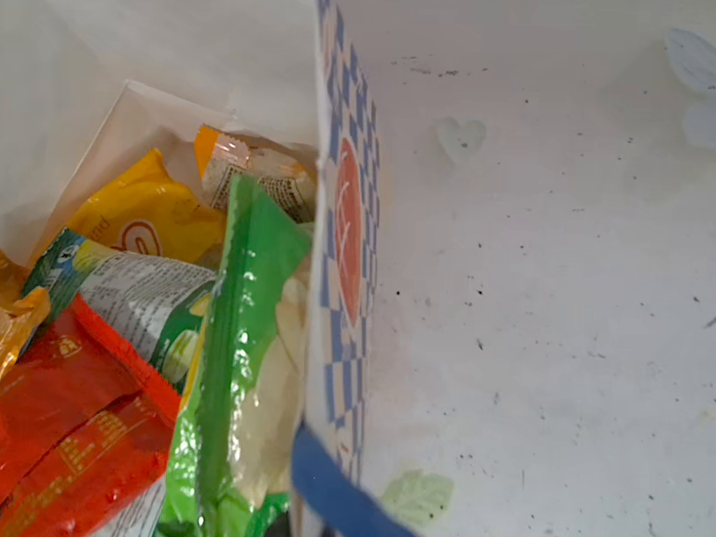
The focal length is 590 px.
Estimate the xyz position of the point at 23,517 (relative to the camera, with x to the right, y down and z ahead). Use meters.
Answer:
(-0.101, 0.069, 0.174)

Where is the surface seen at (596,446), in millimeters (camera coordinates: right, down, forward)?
(134, 94, 366)

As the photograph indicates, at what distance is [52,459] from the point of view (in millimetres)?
182

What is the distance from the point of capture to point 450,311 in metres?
0.39

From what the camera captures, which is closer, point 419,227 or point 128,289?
point 128,289

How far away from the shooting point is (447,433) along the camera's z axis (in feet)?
1.22

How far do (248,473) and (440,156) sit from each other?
1.000ft

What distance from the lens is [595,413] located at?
1.214 ft

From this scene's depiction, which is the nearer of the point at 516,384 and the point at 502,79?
the point at 516,384

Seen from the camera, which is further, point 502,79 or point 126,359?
point 502,79

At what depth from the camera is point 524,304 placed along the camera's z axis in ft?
1.26

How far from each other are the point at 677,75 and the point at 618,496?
0.839ft

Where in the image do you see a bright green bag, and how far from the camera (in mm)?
[246,371], 145 mm

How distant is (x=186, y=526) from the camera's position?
13.8cm

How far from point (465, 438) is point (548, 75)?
0.773ft

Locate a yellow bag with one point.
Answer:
(145, 214)

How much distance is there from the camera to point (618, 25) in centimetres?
42.4

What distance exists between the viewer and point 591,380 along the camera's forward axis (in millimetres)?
374

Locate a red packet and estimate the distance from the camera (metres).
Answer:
(55,460), 0.181 metres

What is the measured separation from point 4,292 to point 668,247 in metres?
0.37
